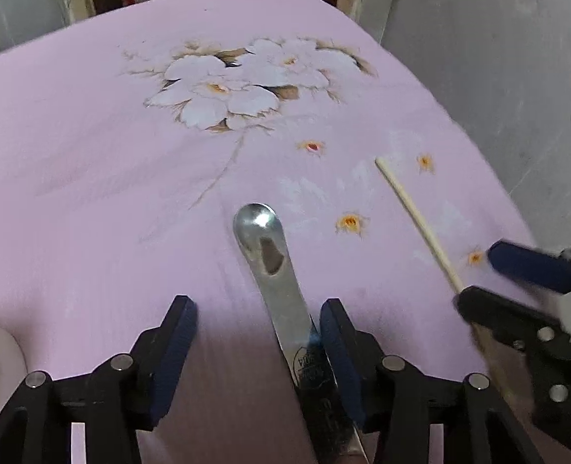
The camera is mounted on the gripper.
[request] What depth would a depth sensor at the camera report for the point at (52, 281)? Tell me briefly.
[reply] Approximately 11.6 cm.
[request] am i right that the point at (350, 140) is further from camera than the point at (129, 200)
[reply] Yes.
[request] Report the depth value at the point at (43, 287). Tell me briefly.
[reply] Looks like 11.4 cm.
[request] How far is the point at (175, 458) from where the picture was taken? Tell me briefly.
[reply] Estimated at 8.8 cm.
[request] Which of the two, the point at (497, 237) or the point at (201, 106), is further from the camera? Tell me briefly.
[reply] The point at (201, 106) is the farther one.
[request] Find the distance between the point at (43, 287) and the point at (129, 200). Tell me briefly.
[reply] I'd say 6.5 cm.
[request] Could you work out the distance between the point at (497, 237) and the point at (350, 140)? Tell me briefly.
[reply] Straight line: 10.9 cm.
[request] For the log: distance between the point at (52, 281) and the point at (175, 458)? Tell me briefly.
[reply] The distance is about 10.1 cm.
